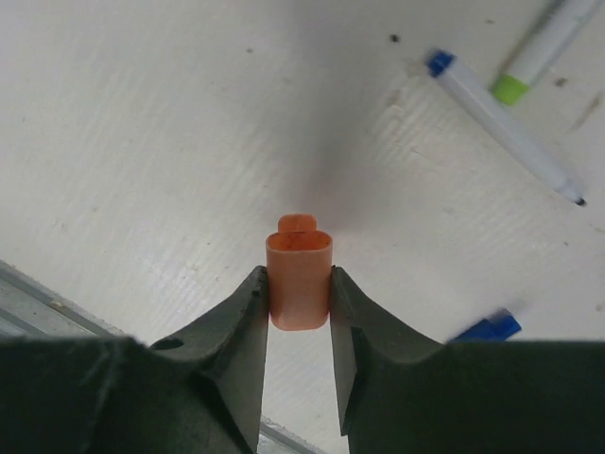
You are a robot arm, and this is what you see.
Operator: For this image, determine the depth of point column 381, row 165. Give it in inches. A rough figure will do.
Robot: The depth is 6 inches.
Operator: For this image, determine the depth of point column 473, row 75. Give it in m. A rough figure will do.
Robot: Looks like 0.13 meters.
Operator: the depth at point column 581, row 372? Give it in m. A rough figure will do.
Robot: About 0.03 meters.
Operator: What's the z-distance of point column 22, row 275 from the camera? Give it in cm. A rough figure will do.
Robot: 20 centimeters from the camera.
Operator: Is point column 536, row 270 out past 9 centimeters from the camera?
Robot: yes
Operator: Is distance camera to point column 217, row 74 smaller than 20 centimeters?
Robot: yes
